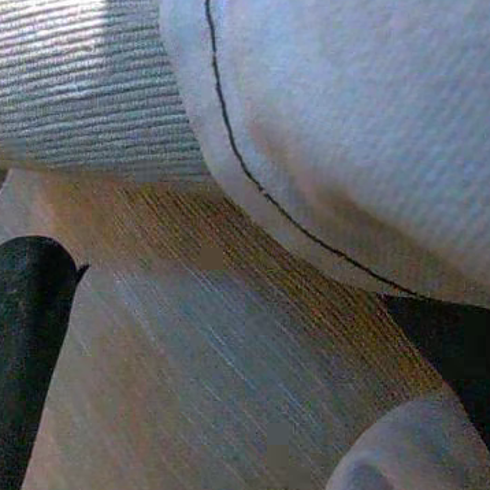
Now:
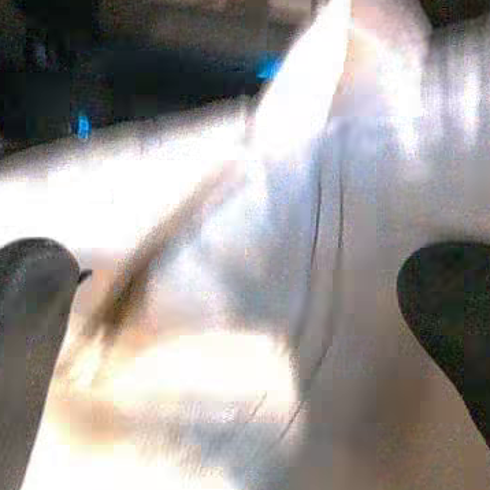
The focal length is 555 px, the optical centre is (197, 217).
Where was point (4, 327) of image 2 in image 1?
on the gripper
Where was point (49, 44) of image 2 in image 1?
out of view
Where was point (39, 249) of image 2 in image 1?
on the gripper
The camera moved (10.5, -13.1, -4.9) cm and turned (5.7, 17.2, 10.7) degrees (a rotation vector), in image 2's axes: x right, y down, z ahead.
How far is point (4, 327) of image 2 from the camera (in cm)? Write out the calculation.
In image 1: it moves with the camera, so can't triangulate
Depth by eye ≈ 7.2 cm
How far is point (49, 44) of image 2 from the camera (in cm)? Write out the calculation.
In image 1: out of view, so can't triangulate
Depth by eye ≈ 58.2 cm
